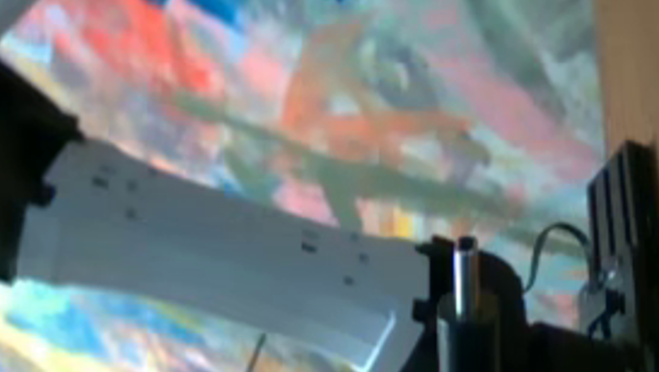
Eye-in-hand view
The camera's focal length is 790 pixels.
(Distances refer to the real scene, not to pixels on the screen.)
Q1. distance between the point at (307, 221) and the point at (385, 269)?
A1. About 4.8 centimeters, straight-line.

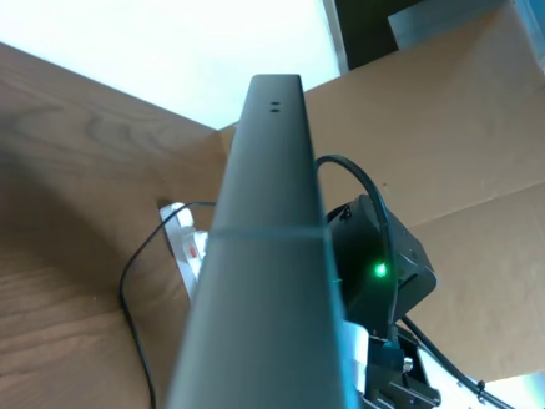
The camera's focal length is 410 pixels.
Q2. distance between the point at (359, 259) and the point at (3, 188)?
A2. About 36.1 centimeters, straight-line.

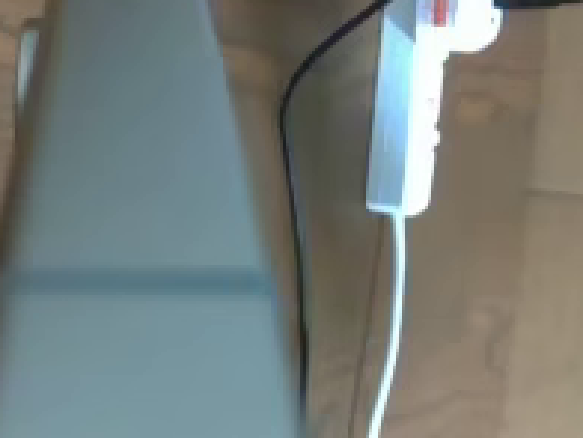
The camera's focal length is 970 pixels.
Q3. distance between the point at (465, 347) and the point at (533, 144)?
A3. About 24.5 centimeters, straight-line.

